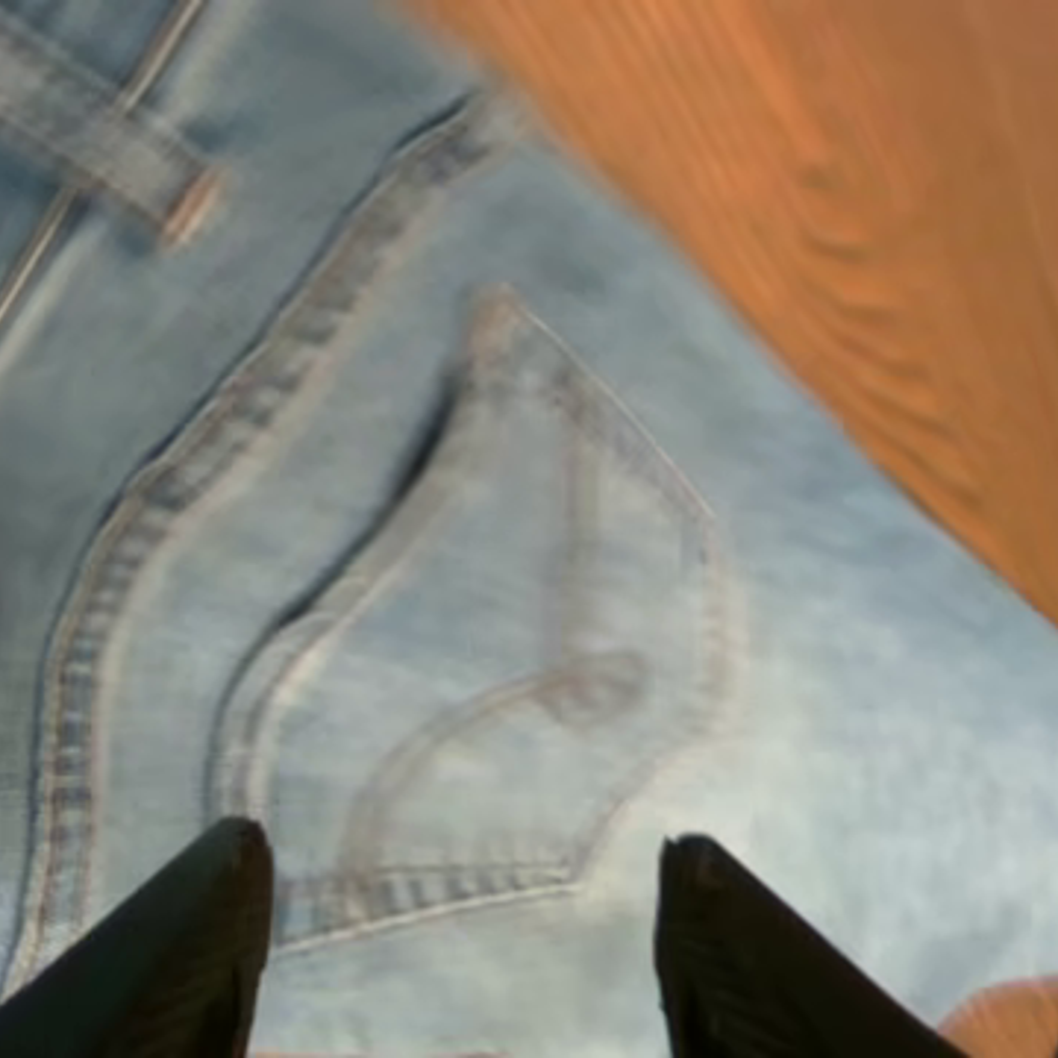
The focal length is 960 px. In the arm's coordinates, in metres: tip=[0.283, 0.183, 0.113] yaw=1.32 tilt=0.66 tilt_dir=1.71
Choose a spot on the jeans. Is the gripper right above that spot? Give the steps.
Jeans: at (168, 459)
Spot straight below the gripper: (156, 621)
Offset right in the picture ≈ 0.002 m
Offset up in the picture ≈ 0.030 m
Picture right, in the arm's axes = (cos(yaw), sin(yaw)) = (cos(1.32), sin(1.32)) = (0.248, 0.969)
Picture up, in the arm's axes = (-sin(yaw), cos(yaw)) = (-0.969, 0.248)
Move = offset right * picture right + offset up * picture up = 0.002 * (0.248, 0.969) + 0.030 * (-0.969, 0.248) = (-0.029, 0.009) m
Goal = tip + move = (0.283, 0.183) + (-0.029, 0.009) = (0.254, 0.192) m
Length of the move = sqrt((-0.029)^2 + 0.009^2) = 0.030 m
Lined up (within 0.02 m)? 0.030 >= 0.02, so no
